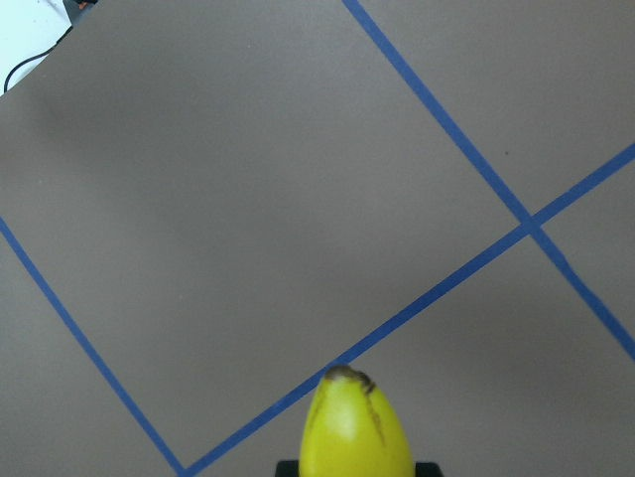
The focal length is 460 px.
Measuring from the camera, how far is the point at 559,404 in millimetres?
369

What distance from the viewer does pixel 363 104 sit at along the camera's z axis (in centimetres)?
38.5

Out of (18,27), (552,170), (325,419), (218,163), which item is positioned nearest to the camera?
(325,419)

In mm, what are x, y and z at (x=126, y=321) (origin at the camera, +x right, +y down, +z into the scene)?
(-185, 82, 443)

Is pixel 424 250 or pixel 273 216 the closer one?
pixel 424 250

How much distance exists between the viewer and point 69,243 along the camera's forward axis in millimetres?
450

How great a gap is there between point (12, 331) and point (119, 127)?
24.1 centimetres

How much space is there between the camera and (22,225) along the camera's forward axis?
459 millimetres

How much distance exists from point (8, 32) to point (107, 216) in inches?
12.84

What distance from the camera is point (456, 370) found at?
0.383 meters

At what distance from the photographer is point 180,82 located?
1.366 ft

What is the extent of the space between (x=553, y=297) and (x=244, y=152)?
0.285 metres

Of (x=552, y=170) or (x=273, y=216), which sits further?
(x=273, y=216)

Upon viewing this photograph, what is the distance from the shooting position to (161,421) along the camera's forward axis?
1.450 ft

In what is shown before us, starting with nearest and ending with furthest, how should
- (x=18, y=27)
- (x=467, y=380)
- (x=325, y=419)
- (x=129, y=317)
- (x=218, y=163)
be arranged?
1. (x=325, y=419)
2. (x=467, y=380)
3. (x=218, y=163)
4. (x=129, y=317)
5. (x=18, y=27)

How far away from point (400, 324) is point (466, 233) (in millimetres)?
95

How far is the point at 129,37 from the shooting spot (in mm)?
423

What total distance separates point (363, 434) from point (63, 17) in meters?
0.613

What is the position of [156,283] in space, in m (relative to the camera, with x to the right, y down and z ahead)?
(-0.153, 0.044, 0.434)

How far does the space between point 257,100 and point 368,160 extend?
11.2cm

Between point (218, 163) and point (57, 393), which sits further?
point (57, 393)

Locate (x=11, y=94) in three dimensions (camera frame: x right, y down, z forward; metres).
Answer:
(-0.303, -0.140, 0.451)

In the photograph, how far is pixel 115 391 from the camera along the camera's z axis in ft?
1.478
